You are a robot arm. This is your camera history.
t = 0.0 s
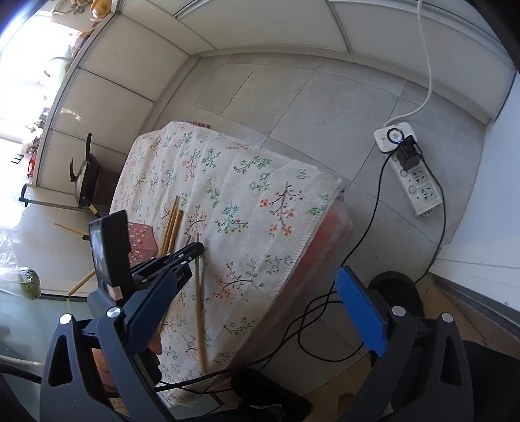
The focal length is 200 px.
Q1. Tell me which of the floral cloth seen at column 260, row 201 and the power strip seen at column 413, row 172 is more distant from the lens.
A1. The power strip.

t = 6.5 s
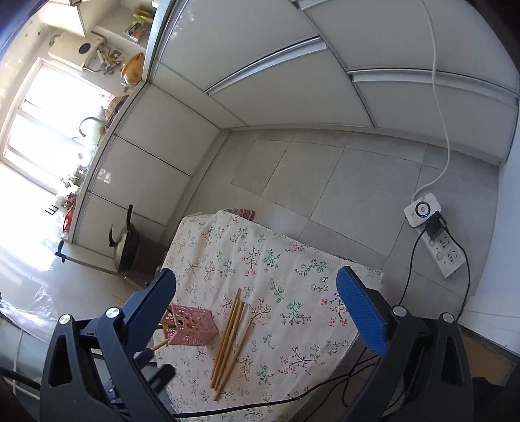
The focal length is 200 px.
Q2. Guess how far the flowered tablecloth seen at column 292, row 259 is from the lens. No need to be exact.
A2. 33 cm.

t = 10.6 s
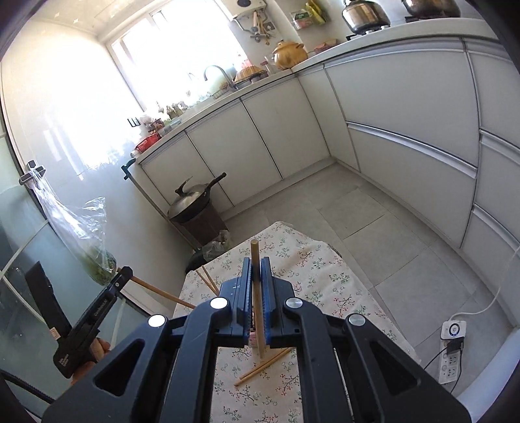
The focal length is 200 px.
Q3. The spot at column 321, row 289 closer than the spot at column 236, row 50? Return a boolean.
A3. True

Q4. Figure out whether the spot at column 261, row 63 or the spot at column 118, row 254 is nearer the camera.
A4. The spot at column 118, row 254.

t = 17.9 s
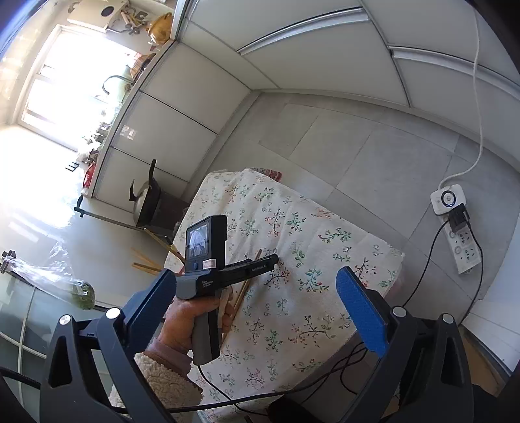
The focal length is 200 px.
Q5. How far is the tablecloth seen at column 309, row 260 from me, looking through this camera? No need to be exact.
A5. 31 cm.

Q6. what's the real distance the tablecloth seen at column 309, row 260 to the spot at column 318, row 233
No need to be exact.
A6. 5 cm.

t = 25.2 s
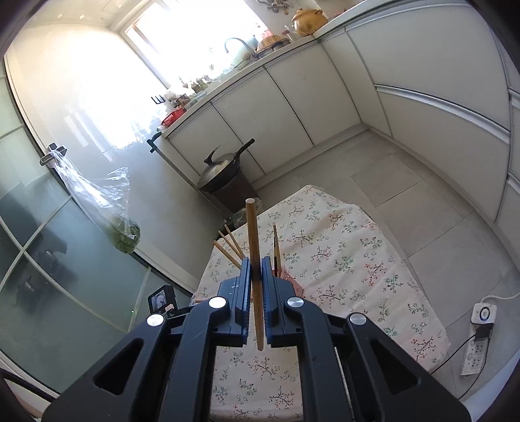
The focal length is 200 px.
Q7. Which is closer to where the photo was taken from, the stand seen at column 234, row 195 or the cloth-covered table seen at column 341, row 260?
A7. The cloth-covered table.

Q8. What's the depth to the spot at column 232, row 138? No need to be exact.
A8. 126 cm.

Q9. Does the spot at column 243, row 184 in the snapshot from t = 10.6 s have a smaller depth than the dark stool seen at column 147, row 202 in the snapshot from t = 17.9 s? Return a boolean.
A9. False

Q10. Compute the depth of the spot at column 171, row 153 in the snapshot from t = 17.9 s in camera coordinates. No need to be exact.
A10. 123 cm.

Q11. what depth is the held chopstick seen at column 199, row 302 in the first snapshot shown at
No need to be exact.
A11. 27 cm.

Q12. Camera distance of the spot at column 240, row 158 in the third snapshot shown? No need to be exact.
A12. 130 cm.

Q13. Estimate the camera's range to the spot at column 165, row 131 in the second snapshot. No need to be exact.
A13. 114 cm.

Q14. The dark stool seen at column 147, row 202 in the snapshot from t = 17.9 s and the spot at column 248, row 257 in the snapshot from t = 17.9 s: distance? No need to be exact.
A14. 87 cm.

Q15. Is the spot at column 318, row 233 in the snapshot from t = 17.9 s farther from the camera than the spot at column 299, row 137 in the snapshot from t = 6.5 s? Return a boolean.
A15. False

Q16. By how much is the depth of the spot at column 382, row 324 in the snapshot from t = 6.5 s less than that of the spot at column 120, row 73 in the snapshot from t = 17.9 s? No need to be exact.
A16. 95 cm.

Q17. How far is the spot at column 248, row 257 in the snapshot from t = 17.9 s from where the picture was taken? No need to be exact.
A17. 42 cm.

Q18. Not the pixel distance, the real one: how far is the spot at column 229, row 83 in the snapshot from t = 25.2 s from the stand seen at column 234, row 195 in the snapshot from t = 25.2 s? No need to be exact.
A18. 71 cm.

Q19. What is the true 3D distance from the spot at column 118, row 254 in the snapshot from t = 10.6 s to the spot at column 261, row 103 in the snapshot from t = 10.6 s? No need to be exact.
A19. 116 cm.

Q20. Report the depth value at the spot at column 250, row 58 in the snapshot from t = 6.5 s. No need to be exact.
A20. 47 cm.

